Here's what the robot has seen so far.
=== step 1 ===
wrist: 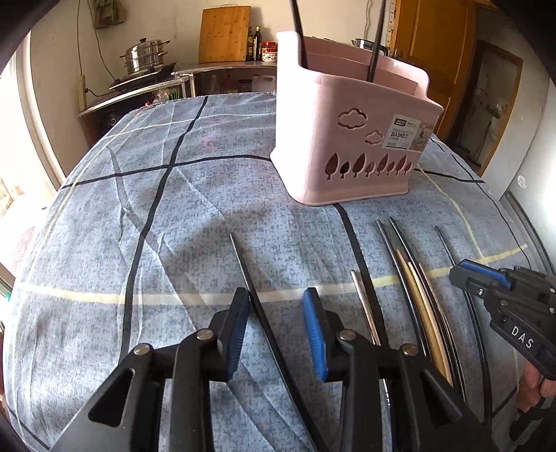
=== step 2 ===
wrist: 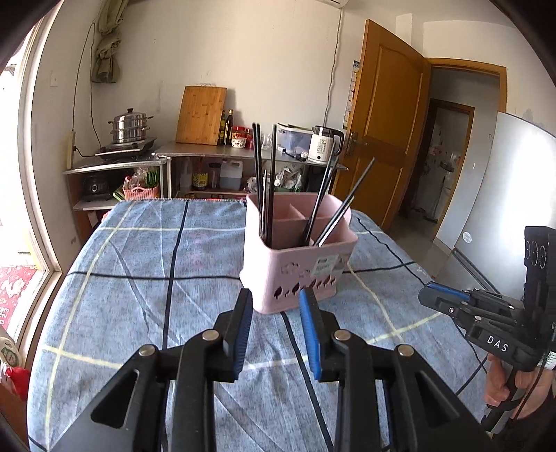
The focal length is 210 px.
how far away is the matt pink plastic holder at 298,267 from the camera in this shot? about 26.4cm
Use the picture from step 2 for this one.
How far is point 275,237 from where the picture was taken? about 27.6cm
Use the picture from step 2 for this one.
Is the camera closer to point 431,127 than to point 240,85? no
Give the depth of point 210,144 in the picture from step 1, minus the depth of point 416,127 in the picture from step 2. -110.6cm
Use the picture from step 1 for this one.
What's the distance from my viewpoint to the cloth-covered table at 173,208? about 16.5cm
